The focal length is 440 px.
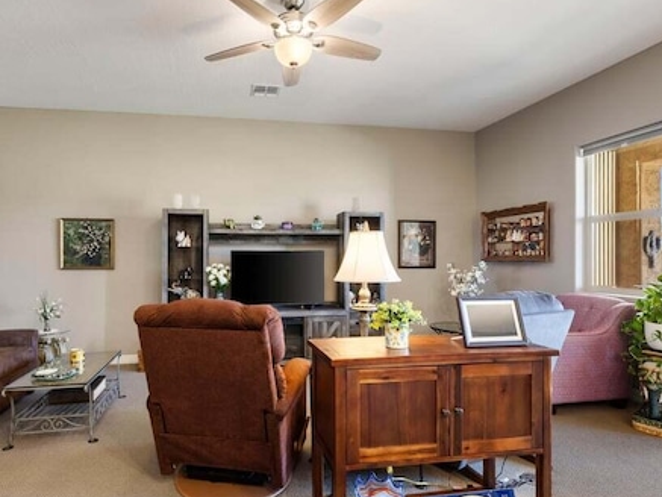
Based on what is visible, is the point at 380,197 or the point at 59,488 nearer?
the point at 59,488

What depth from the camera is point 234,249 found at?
5315mm

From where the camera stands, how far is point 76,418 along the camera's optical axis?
10.6ft

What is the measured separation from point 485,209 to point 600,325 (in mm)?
2452

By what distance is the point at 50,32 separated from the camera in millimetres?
3093

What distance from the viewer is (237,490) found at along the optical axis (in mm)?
2377

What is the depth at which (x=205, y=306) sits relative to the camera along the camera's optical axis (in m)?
2.07

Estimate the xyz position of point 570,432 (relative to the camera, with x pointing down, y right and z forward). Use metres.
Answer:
(1.34, 1.71, 3.41)

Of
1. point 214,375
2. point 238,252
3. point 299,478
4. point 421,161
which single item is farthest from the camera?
point 421,161

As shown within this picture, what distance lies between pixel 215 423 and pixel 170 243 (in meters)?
3.26

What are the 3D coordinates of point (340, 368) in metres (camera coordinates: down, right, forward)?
(0.47, 0.03, 1.73)

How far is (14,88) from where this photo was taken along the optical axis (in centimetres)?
410

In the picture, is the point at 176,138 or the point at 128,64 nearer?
the point at 128,64

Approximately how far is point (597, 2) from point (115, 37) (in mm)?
3459

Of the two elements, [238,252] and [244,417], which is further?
[238,252]

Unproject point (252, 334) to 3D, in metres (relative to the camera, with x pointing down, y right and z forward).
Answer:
(0.41, -0.38, 2.04)

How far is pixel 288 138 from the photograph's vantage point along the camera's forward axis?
558cm

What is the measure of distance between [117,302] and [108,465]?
2.72 m

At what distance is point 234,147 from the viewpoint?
17.6 ft

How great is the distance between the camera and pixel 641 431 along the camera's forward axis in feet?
11.4

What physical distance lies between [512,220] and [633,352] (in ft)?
7.45

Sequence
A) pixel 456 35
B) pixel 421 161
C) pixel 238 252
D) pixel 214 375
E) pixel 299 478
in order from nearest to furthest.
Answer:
pixel 214 375
pixel 299 478
pixel 456 35
pixel 238 252
pixel 421 161

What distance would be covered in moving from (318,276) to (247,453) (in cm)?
319
